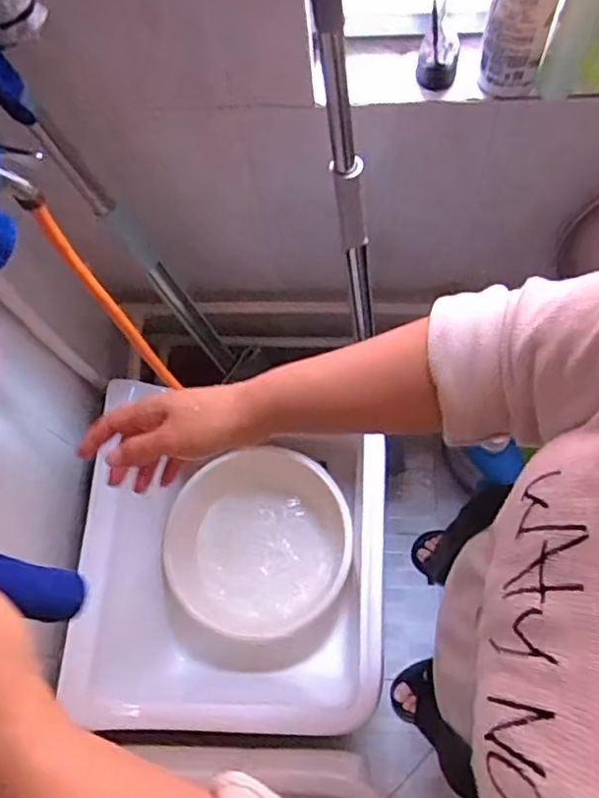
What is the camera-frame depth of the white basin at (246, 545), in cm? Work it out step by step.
Edge pixels: (257, 447), (257, 645)
True span across the line of sight ≈ 35.0 cm
Apparent span = 645 − 447 = 198 px
Focal length ≈ 620 px
Depth = focal length × true span ÷ apparent span = 620 × 35.0 ÷ 198 = 109.6 cm
